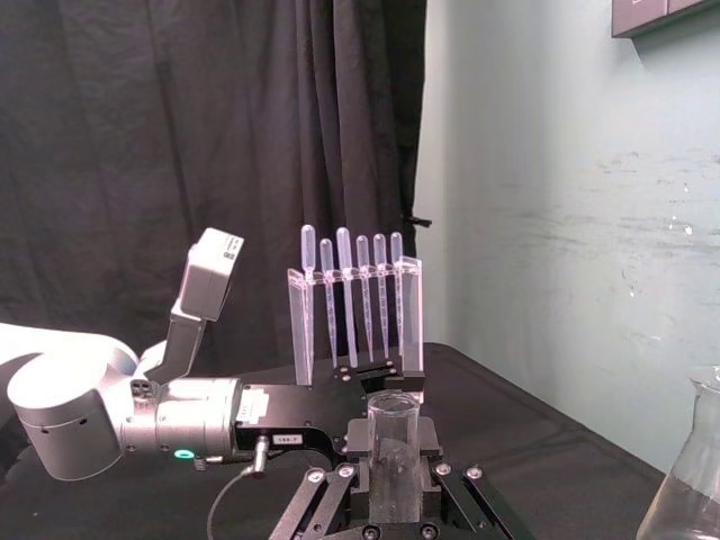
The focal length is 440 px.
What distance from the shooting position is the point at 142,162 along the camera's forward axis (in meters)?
1.051

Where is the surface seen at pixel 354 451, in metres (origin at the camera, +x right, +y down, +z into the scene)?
(-0.003, 0.061, 0.154)

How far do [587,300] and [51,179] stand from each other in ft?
3.927

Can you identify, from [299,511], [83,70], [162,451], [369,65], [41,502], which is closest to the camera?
[299,511]

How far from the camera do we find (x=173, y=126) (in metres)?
1.043

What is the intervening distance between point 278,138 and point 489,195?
51.8 centimetres

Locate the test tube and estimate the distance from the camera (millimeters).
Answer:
(394, 443), 147 millimeters

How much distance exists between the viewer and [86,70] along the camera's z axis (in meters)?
0.995

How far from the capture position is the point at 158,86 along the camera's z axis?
102.1cm

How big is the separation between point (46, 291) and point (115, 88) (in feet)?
1.707

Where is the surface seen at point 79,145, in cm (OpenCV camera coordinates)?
(-66.6, -30.7, 102.5)

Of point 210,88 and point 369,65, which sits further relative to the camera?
point 210,88

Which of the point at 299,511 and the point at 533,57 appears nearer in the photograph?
the point at 299,511

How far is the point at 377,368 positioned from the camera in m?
0.377

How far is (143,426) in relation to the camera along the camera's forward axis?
0.992 ft

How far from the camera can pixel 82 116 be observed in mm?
1013

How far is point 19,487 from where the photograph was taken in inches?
17.81

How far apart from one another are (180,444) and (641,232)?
0.702 m
